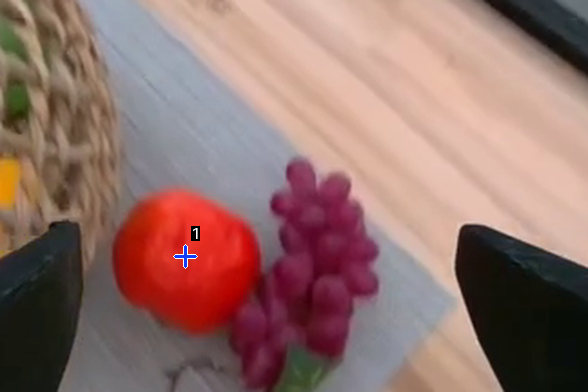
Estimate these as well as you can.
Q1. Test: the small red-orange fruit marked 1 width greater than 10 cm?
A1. no

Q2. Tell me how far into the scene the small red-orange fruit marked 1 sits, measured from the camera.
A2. 27.9 cm

